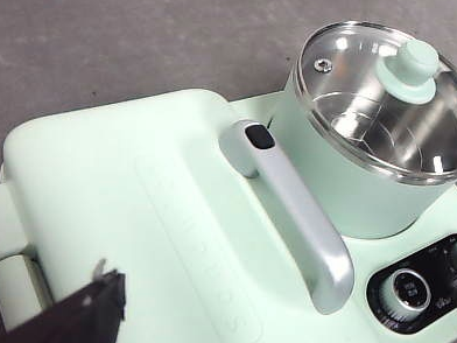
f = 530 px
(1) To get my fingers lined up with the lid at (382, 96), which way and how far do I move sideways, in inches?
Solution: right 2.6 inches
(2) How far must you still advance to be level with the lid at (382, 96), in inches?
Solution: 11.3 inches
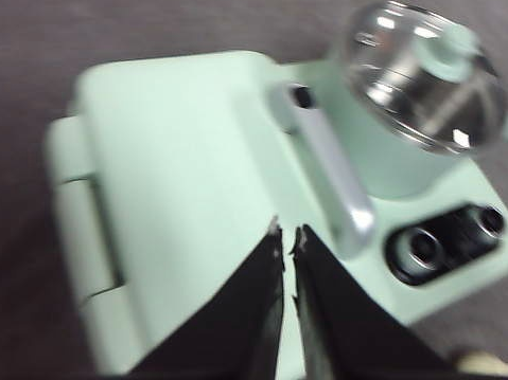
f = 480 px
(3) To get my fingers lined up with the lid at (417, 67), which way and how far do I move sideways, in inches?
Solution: right 4.1 inches
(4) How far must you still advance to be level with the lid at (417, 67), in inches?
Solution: 11.3 inches
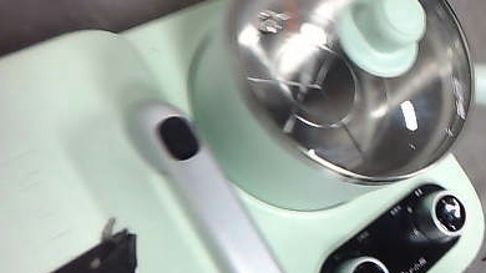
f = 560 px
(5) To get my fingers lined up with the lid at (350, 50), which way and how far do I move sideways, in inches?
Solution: right 0.7 inches
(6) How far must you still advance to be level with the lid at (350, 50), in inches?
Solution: 7.3 inches
